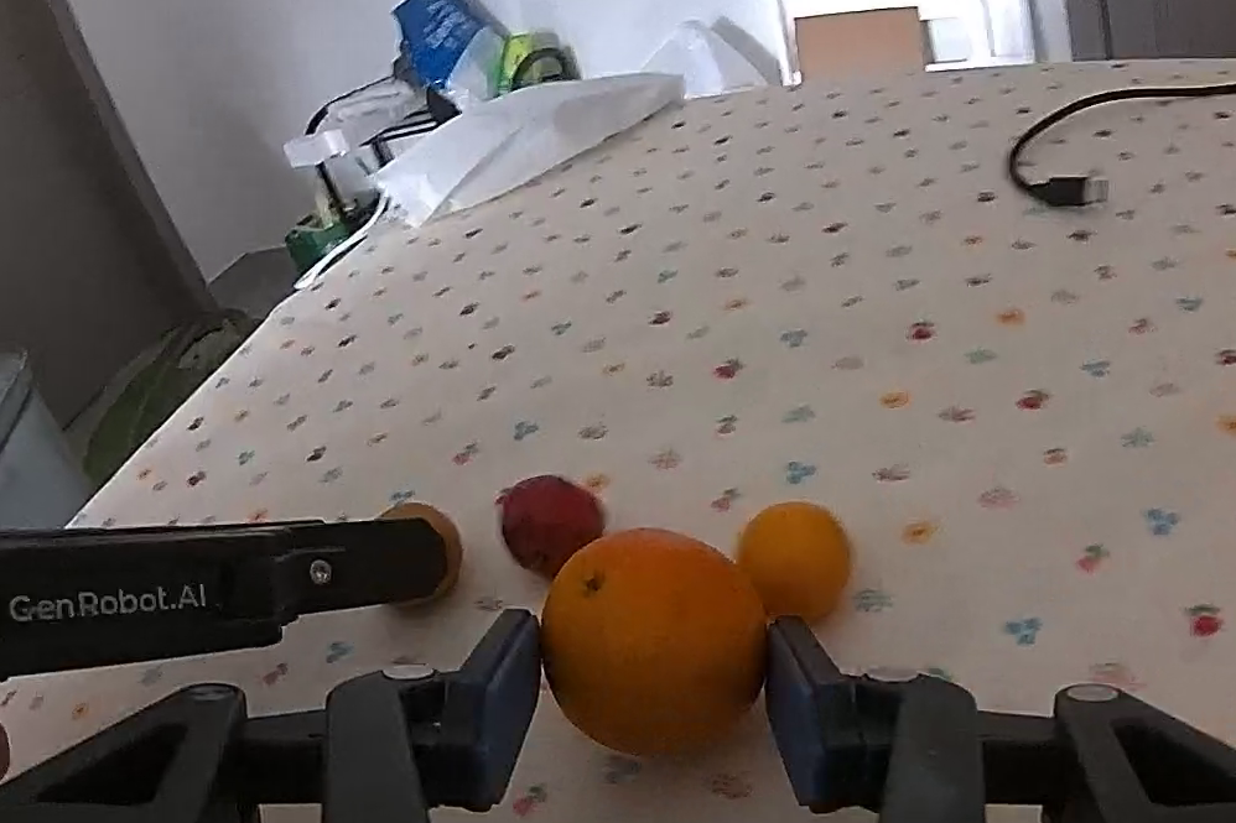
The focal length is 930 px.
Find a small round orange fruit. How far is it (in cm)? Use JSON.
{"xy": [655, 624], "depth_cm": 12.5}
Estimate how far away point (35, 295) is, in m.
2.150
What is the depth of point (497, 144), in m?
0.432
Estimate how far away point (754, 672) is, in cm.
12.9
